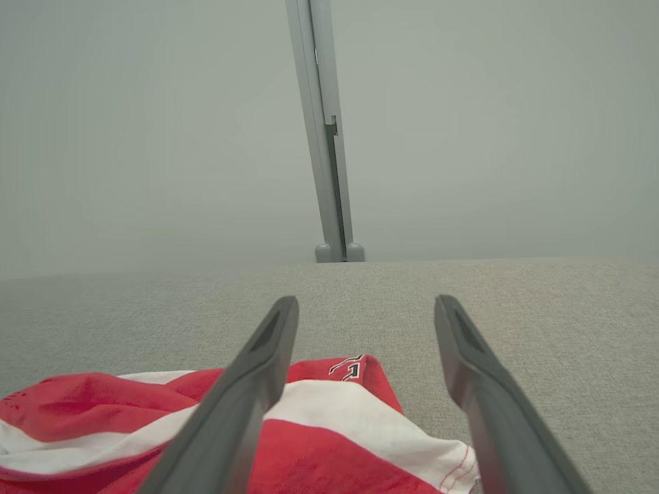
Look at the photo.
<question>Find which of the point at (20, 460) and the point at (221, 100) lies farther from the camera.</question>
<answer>The point at (221, 100) is more distant.</answer>
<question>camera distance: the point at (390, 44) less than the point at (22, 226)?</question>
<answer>yep</answer>
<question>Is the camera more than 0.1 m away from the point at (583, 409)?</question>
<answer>yep</answer>
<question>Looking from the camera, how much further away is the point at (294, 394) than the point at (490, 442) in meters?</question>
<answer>Approximately 0.116 m.</answer>
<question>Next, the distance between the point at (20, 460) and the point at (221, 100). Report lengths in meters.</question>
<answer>Roughly 0.637 m.</answer>
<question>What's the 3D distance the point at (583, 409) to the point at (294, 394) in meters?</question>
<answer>Looks like 0.194 m.</answer>
